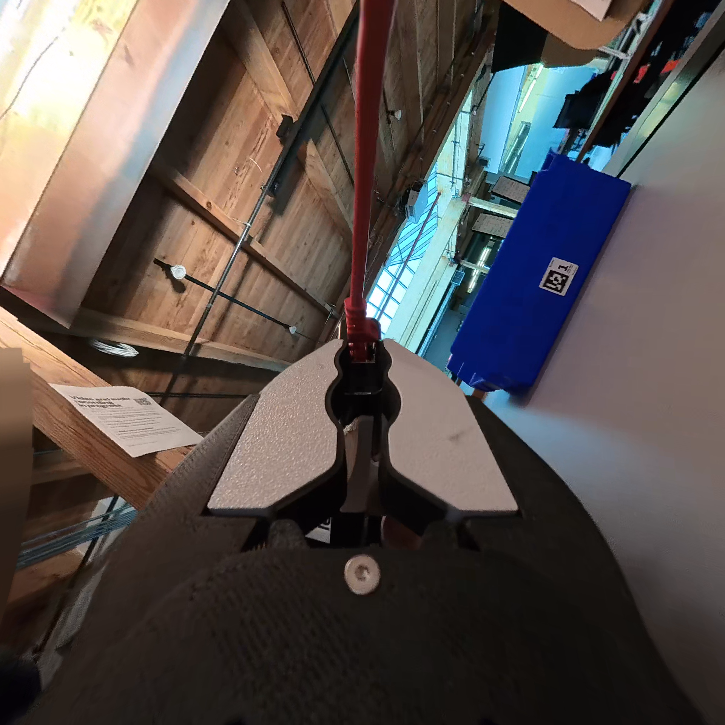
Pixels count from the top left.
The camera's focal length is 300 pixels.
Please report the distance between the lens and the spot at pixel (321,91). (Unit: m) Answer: About 2.883m.
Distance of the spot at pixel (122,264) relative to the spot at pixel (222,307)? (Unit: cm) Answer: About 115.8cm.
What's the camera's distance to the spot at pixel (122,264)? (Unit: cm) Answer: About 243.8cm.
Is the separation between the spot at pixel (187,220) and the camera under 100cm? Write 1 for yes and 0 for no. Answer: 0
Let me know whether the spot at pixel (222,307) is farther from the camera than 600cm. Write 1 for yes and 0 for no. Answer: 0
